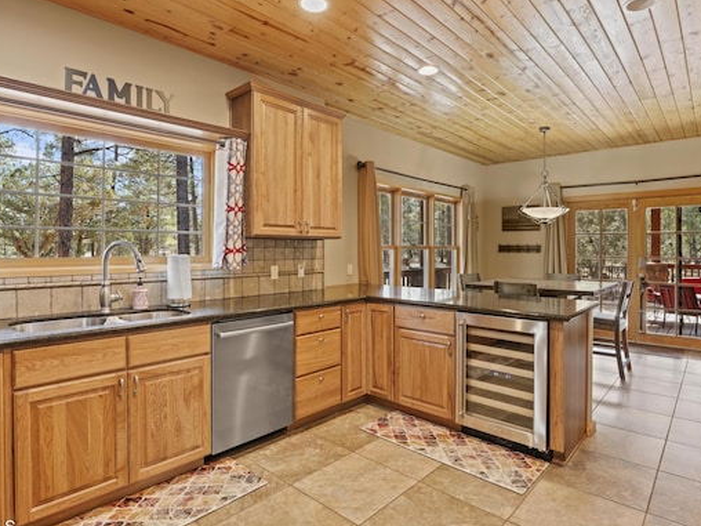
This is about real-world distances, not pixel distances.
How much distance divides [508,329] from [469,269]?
11.6 ft

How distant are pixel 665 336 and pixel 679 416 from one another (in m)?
2.73

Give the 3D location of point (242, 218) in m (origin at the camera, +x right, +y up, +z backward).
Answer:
(-0.77, 0.31, -3.14)

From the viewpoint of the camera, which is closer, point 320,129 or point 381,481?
point 381,481

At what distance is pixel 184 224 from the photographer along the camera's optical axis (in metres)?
3.18

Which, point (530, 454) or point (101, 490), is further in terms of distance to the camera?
point (530, 454)

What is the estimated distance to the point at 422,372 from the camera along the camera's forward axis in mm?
3134

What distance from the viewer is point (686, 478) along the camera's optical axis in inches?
93.5

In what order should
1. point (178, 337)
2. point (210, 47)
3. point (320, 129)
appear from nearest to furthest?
point (178, 337) → point (210, 47) → point (320, 129)

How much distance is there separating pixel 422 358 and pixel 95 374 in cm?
201

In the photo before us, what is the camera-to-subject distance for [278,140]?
3241mm

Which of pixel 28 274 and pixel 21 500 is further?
pixel 28 274

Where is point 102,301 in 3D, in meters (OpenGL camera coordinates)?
(-1.41, -0.22, -2.54)

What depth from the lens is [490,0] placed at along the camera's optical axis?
239 cm

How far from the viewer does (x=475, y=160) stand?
651cm

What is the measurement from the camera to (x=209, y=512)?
6.90 feet

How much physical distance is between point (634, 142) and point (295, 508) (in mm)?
5689

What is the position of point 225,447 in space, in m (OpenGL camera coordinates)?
(-0.73, -1.08, -2.58)

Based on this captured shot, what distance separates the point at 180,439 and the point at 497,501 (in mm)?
1667

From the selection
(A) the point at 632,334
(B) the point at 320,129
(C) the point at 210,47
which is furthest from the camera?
(A) the point at 632,334

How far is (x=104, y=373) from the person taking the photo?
209 centimetres

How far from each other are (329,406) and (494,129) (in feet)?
11.4

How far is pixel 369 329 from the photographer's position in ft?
11.3
